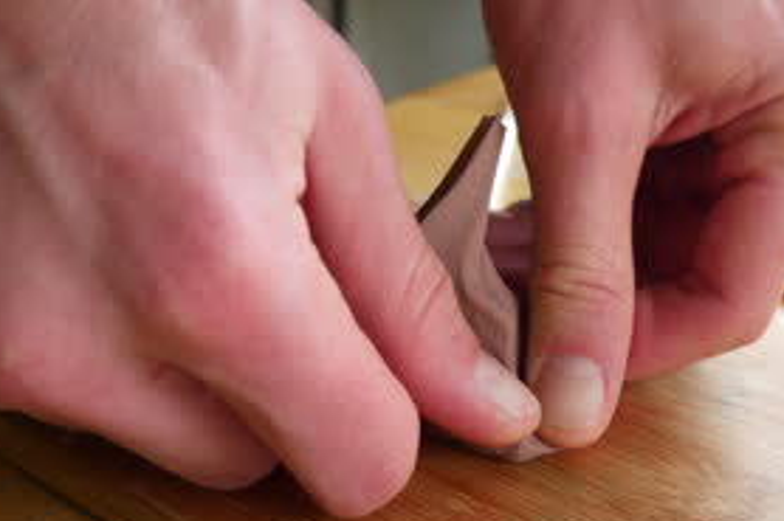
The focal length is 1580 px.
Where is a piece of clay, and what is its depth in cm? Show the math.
Location: (475, 263)
Edge pixels: (466, 142), (517, 460)
Span in the image = √((517 − 466)² + (460 − 142)²) = 322 px
Actual span ≈ 7.4 cm
Distance from the camera = focal length × actual span ÷ span in the image = 1580 × 7.4 ÷ 322 = 36.3 cm
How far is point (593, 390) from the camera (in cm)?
35.2
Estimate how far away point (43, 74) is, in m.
0.275
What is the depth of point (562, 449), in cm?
36.6
